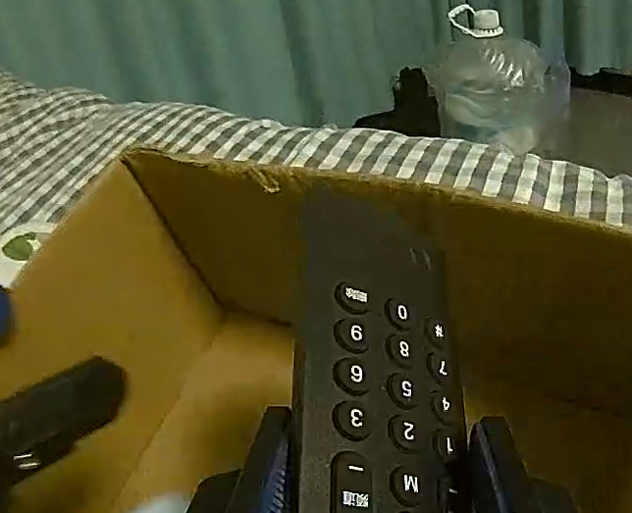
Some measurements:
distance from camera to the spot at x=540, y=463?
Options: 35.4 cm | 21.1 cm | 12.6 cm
21.1 cm

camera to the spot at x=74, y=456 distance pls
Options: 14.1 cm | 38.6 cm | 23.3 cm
23.3 cm

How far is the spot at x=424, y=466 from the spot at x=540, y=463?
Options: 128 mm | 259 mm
128 mm

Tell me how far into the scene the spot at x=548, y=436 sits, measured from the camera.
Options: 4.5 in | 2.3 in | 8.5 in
8.5 in

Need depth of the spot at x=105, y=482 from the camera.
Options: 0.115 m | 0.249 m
0.249 m

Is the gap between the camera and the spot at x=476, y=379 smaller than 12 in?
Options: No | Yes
Yes

